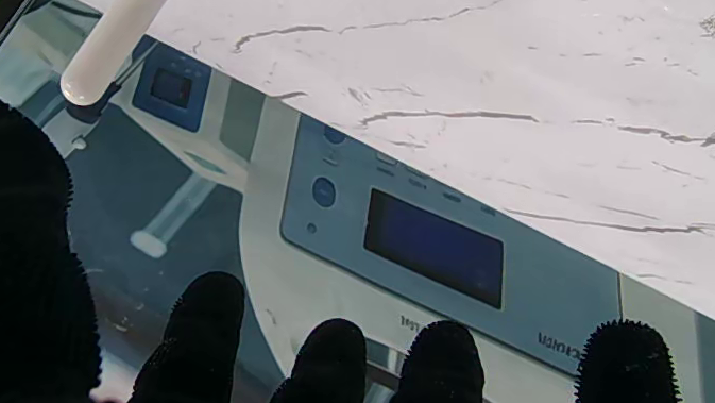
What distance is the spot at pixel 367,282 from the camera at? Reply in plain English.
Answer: The distance from the camera to the spot at pixel 367,282 is 535 millimeters.
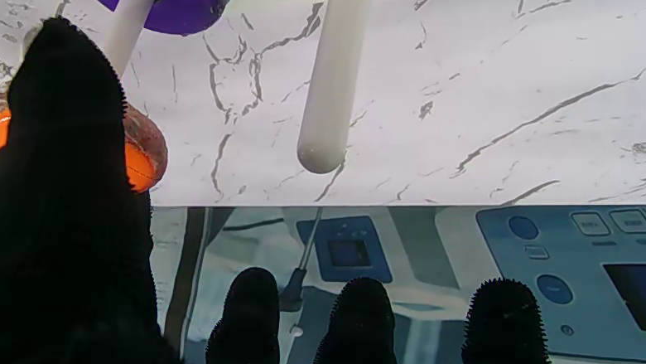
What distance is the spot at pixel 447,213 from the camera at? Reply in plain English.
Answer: The distance from the camera to the spot at pixel 447,213 is 555 millimeters.
